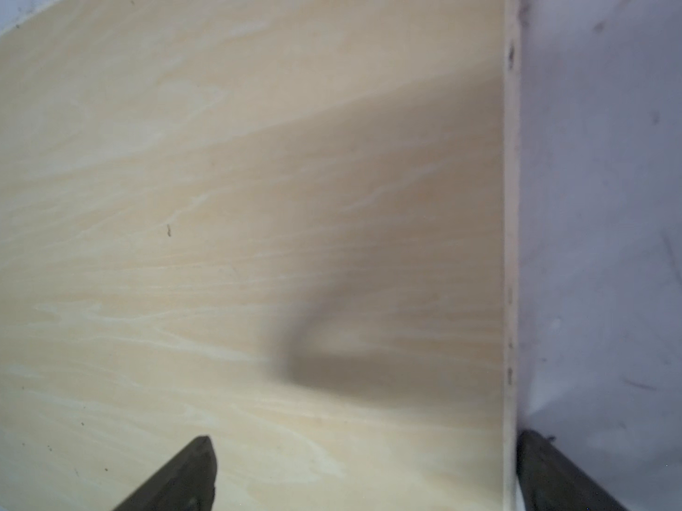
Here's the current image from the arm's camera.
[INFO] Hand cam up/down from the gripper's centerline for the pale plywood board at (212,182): up
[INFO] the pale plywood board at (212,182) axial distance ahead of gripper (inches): 2.0
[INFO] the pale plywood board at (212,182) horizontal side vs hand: left
